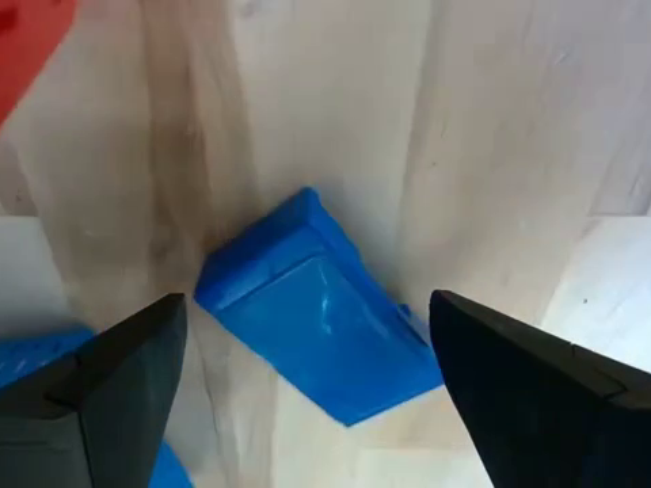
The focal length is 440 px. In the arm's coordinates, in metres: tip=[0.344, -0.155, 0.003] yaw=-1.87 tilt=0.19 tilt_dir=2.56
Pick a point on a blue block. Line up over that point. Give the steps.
Blue block: at (318, 323)
Where the gripper would land: (318, 315)
Gap right in the image ~ 0.000 m
Gap up in the image ~ 0.001 m
Image right, in the arm's axes = (cos(yaw), sin(yaw)) = (cos(-1.87), sin(-1.87)) = (-0.295, -0.956)
Image up, in the arm's axes = (-sin(yaw), cos(yaw)) = (0.956, -0.295)
Move = gap right * image right + gap up * image up = 0.000 * (-0.295, -0.956) + 0.001 * (0.956, -0.295) = (0.001, 0.000) m
Goal = tip + move = (0.344, -0.155) + (0.001, 0.000) = (0.345, -0.155) m
Distance to move = sqrt(0.001**2 + 0.000**2) = 0.001 m
Lined up before the move (within 0.02 m)? 0.001 < 0.02, so yes
